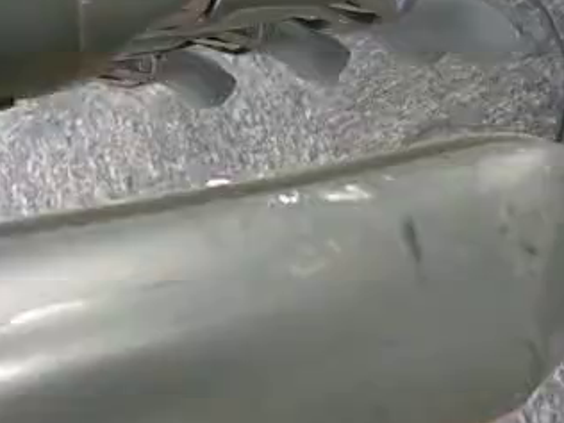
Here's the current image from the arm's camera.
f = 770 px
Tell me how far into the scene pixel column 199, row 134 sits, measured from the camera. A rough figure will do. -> 82 centimetres.
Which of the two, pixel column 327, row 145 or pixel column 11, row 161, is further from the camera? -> Pixel column 11, row 161.
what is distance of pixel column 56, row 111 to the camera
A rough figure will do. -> 90 centimetres.
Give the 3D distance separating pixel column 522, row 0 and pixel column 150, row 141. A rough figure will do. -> 41 centimetres.
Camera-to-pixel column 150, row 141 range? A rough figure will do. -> 84 centimetres.
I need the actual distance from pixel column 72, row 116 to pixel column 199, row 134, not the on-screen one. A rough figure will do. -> 17 centimetres.
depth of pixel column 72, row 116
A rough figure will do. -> 89 centimetres.
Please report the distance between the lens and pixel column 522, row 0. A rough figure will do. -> 74 centimetres.
